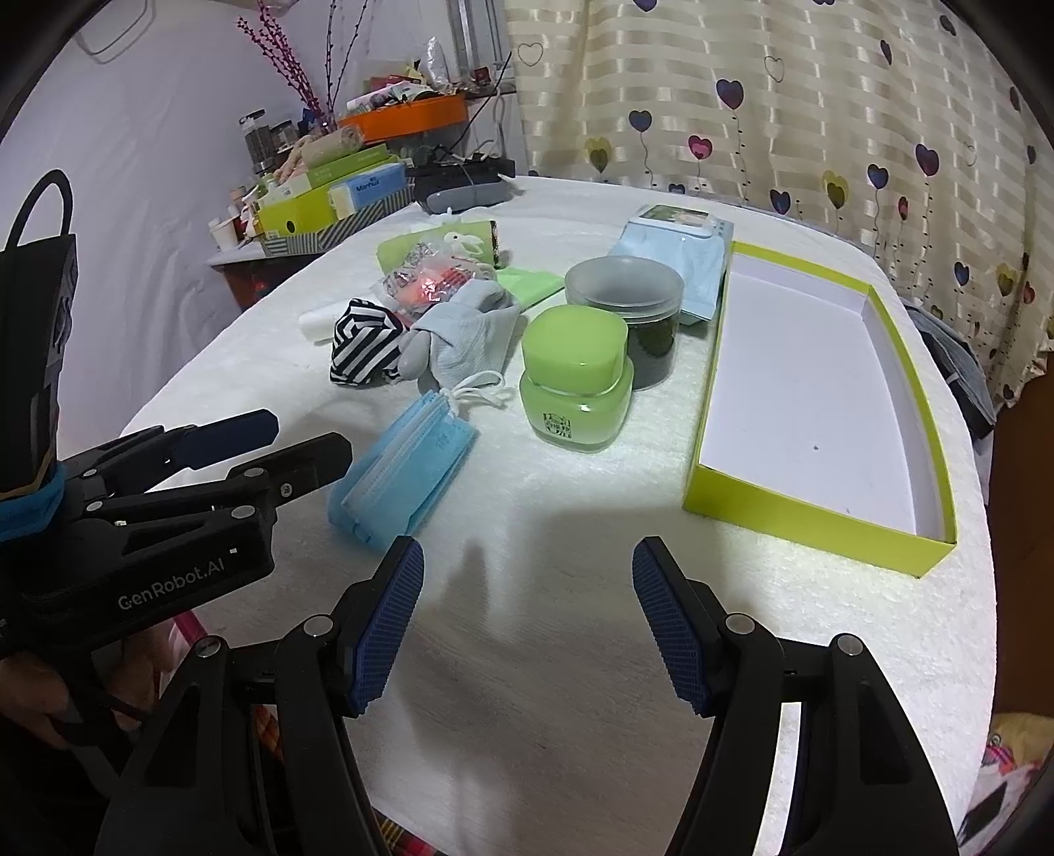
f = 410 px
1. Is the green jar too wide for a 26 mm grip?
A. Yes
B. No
A
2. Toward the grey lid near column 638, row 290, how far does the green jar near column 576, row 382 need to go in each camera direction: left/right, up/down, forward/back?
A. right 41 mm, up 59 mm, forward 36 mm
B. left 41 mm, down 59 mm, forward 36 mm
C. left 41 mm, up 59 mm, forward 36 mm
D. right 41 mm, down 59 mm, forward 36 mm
A
